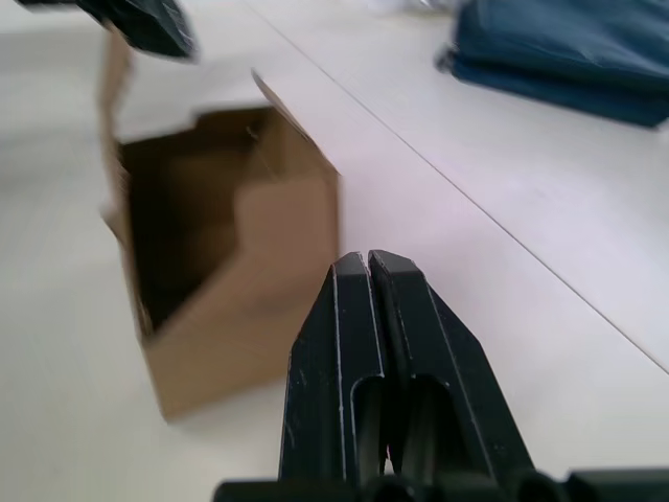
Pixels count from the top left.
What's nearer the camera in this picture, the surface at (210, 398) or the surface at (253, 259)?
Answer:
the surface at (253, 259)
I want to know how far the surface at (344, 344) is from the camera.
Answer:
roughly 2.5 in
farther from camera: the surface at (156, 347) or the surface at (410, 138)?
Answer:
the surface at (410, 138)
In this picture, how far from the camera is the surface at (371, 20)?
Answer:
roughly 18.7 in
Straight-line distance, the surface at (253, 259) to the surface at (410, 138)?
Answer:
roughly 9.8 in
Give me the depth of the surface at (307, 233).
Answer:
roughly 4.6 in
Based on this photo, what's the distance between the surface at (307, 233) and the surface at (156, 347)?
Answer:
roughly 2.3 in
